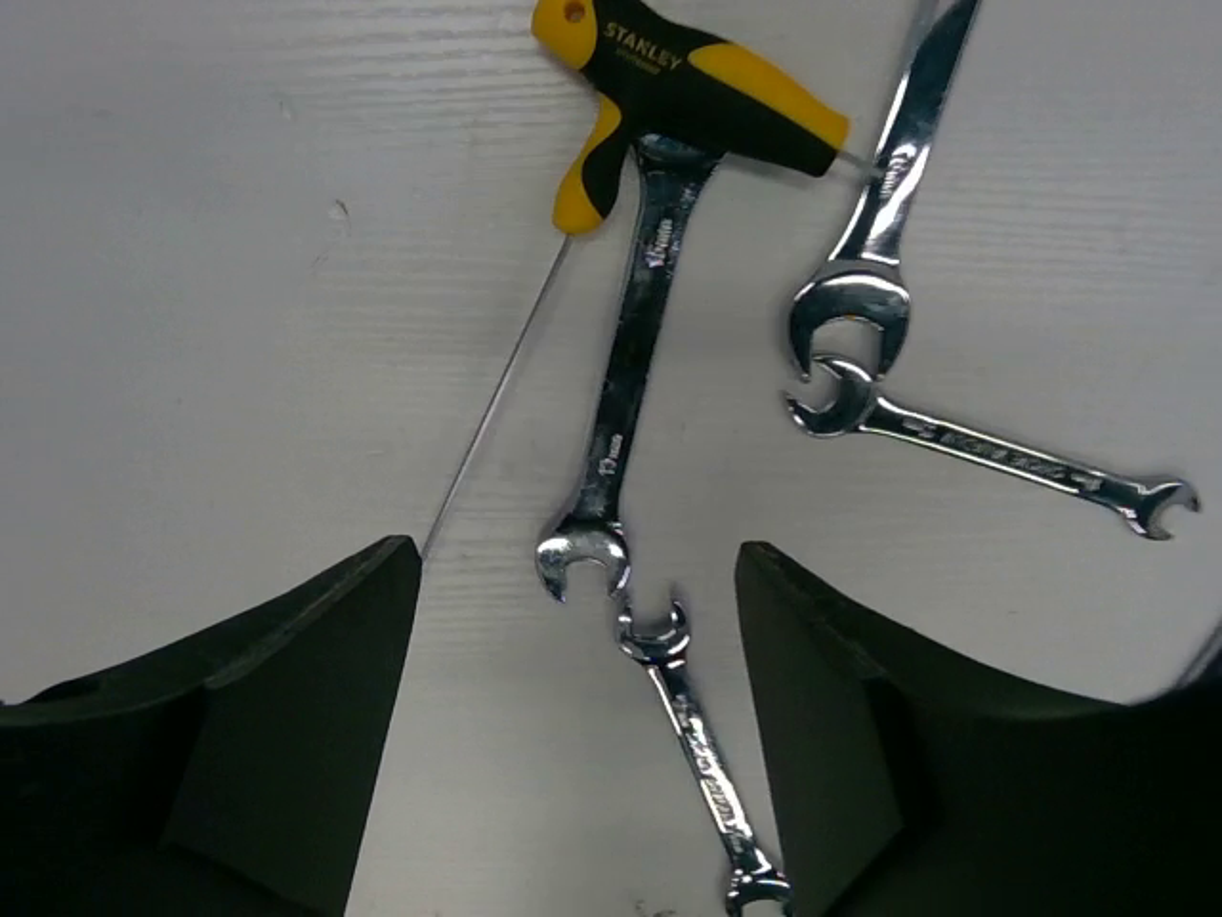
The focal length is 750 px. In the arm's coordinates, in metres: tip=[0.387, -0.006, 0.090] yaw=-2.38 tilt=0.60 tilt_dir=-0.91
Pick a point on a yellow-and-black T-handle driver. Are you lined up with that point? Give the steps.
Yellow-and-black T-handle driver: pixel (669, 86)
Spot straight below the gripper: (567, 458)
Offset right in the image ~ 0.024 m
Offset up in the image ~ 0.095 m
Image right, in the arm's axes = (cos(yaw), sin(yaw)) = (cos(-2.38), sin(-2.38)) = (-0.724, -0.690)
Image up, in the arm's axes = (-sin(yaw), cos(yaw)) = (0.690, -0.724)
Move = offset right * image right + offset up * image up = 0.024 * (-0.724, -0.690) + 0.095 * (0.690, -0.724) = (0.048, -0.085) m
Goal = tip + move = (0.387, -0.006) + (0.048, -0.085) = (0.435, -0.091) m
Distance to move = sqrt(0.048**2 + (-0.085)**2) = 0.098 m
Lined up (within 0.02 m)? 0.098 >= 0.02, so no
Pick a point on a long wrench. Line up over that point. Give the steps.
Long wrench: pixel (631, 365)
Spot straight below the gripper: (567, 458)
Offset right in the image ~ 0.018 m
Offset up in the image ~ 0.027 m
Image right, in the arm's axes = (cos(yaw), sin(yaw)) = (cos(-2.38), sin(-2.38)) = (-0.724, -0.690)
Image up, in the arm's axes = (-sin(yaw), cos(yaw)) = (0.690, -0.724)
Move = offset right * image right + offset up * image up = 0.018 * (-0.724, -0.690) + 0.027 * (0.690, -0.724) = (0.006, -0.032) m
Goal = tip + move = (0.387, -0.006) + (0.006, -0.032) = (0.393, -0.038) m
Distance to move = sqrt(0.006**2 + (-0.032)**2) = 0.033 m
Already lined up (within 0.02 m)? 0.033 >= 0.02, so no
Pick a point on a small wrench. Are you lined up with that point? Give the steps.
Small wrench: pixel (705, 755)
Spot straight below the gripper: (567, 458)
Offset right in the image ~ 0.047 m
Offset up in the image ~ -0.107 m
Image right, in the arm's axes = (cos(yaw), sin(yaw)) = (cos(-2.38), sin(-2.38)) = (-0.724, -0.690)
Image up, in the arm's axes = (-sin(yaw), cos(yaw)) = (0.690, -0.724)
Move = offset right * image right + offset up * image up = 0.047 * (-0.724, -0.690) + (-0.107) * (0.690, -0.724) = (-0.108, 0.045) m
Goal = tip + move = (0.387, -0.006) + (-0.108, 0.045) = (0.279, 0.039) m
Distance to move = sqrt((-0.108)**2 + 0.045**2) = 0.117 m
Lined up (within 0.02 m)? 0.117 >= 0.02, so no
